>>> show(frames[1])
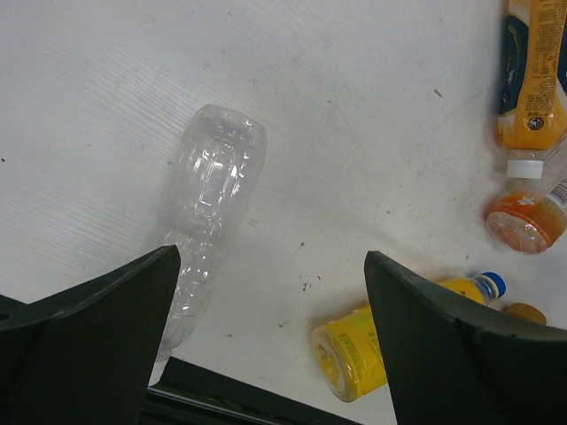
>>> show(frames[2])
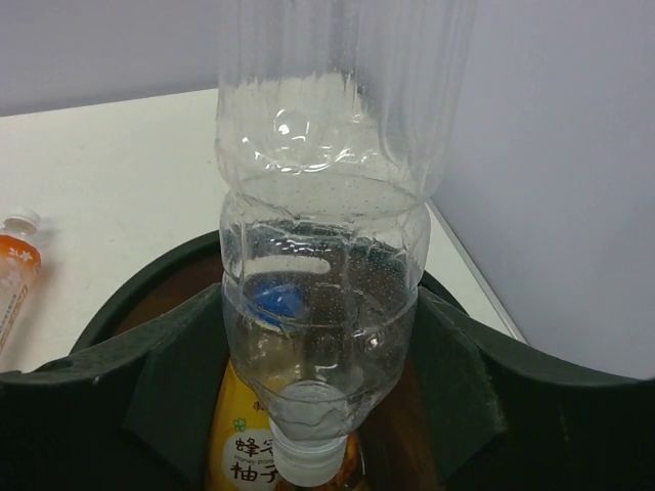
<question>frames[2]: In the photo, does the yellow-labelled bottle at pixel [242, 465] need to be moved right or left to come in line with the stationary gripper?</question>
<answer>right</answer>
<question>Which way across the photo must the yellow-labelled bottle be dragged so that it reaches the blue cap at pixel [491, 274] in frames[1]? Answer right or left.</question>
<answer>right</answer>
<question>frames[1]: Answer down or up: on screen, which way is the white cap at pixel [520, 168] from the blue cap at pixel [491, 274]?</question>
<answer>up</answer>
